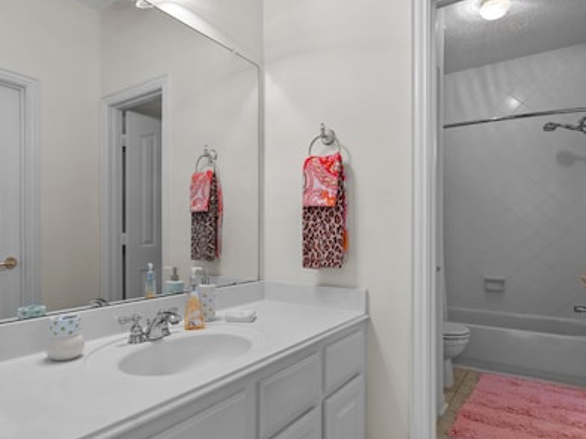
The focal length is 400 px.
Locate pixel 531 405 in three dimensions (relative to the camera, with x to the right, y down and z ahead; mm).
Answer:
(1446, 1145, 2555)

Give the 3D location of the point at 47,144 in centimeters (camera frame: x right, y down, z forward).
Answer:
(-75, -23, 118)

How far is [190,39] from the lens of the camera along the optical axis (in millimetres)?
1674

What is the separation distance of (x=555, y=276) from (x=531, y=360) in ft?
2.71

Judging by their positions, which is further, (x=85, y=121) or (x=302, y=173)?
(x=302, y=173)

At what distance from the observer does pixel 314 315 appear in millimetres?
1608

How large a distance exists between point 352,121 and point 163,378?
1292mm

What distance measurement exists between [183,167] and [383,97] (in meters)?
0.87

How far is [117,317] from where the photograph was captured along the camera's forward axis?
130cm

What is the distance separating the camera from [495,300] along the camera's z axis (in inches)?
146

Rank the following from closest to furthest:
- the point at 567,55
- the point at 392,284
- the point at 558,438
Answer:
the point at 392,284 < the point at 558,438 < the point at 567,55

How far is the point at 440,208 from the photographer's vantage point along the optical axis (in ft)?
6.68

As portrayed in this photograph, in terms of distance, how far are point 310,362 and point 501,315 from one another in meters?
2.94

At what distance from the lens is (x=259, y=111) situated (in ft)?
6.60

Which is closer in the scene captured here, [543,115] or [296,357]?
[296,357]

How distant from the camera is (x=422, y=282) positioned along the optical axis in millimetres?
1585

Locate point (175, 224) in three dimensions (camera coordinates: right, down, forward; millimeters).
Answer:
(-488, 24, 1630)

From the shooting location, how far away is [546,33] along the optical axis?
318cm

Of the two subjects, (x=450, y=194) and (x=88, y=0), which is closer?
(x=88, y=0)

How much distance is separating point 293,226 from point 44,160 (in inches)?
42.5

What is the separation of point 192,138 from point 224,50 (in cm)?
44

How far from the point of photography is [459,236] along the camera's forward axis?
153 inches

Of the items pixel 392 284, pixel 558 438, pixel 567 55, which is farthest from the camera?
pixel 567 55
